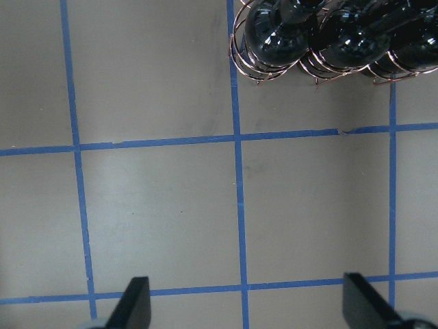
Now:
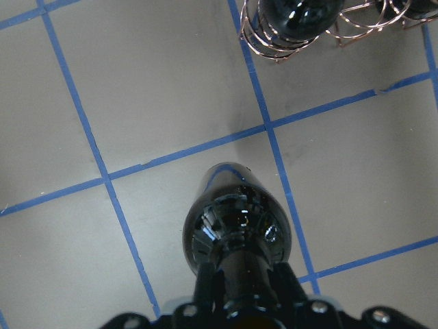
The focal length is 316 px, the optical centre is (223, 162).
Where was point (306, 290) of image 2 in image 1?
[235, 299]
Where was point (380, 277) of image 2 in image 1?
[307, 303]
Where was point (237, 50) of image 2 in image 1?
[226, 64]
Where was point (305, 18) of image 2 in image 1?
[278, 45]
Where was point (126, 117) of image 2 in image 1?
[110, 96]
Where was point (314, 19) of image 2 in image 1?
[285, 48]
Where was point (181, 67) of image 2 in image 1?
[171, 65]
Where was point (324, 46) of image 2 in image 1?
[302, 81]
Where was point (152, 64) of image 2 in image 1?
[147, 55]
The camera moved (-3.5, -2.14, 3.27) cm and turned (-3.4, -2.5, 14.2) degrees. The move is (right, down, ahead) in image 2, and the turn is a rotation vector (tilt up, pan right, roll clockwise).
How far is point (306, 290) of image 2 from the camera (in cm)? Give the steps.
Match in image 1: (235, 299)
Lens distortion: small
With the camera's turn undone = (235, 299) rotated by (3.4, 2.5, -14.2) degrees = (279, 269)
Disparity in x = 279 - 306 = -27 px
Pixels from centre = 279 - 223 = 56 px
Depth = (focal length × move right - pixels from centre × move ahead) / disparity = (316 × (-3.5) - 56 × 3.27) / (-27) = (-1106 - 183.12) / (-27) = -1289.12 / (-27) = 47.7 cm
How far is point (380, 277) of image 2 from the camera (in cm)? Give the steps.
Match in image 1: (307, 303)
Lens distortion: small
With the camera's turn undone = (307, 303) rotated by (3.4, 2.5, -14.2) degrees = (349, 257)
Disparity in x = 349 - 380 = -31 px
Pixels from centre = 349 - 223 = 126 px
Depth = (focal length × move right - pixels from centre × move ahead) / disparity = (316 × (-3.5) - 126 × 3.27) / (-31) = (-1106 - 412.02) / (-31) = -1518.02 / (-31) = 49.0 cm
